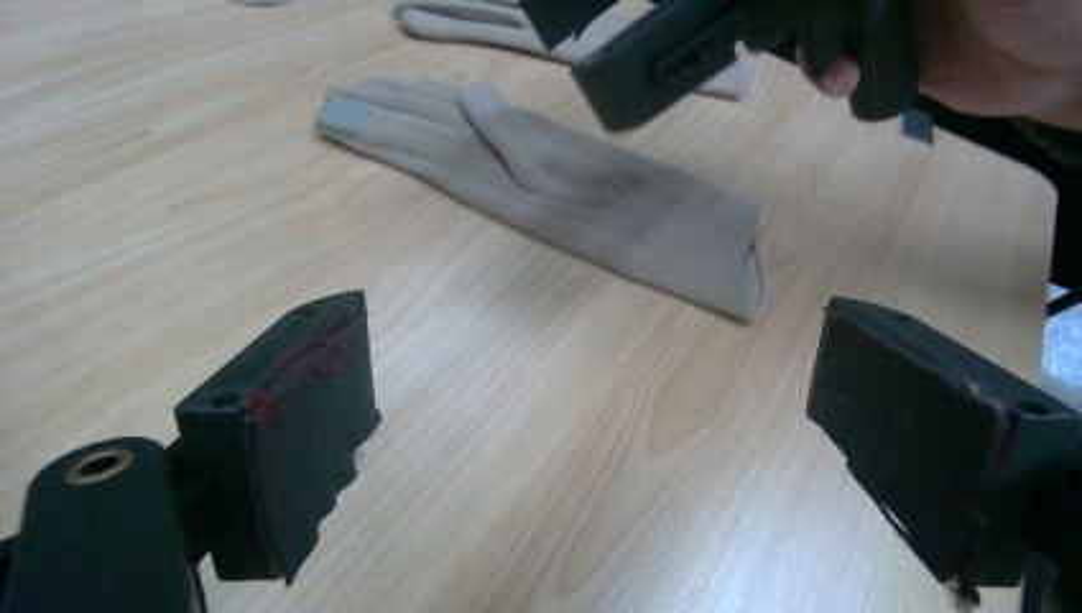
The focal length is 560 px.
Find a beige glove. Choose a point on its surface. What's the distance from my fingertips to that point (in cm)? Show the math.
Where the fingertips would meet: at (588, 343), depth ≈ 11.4 cm
Beige glove: at (613, 208), depth ≈ 27.2 cm
Ahead = object depth − fingertip depth = 27.2 − 11.4 = 15.8 cm
Right of the fingertips ≈ 2.6 cm
Down from the fingertips ≈ -5.6 cm
Total distance = √(ahead² + right² + down²) = √(15.8² + 2.6² + (-5.6)²) = 17.0 cm
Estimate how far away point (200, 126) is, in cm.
28.2
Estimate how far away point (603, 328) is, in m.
0.24
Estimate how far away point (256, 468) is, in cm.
6.5
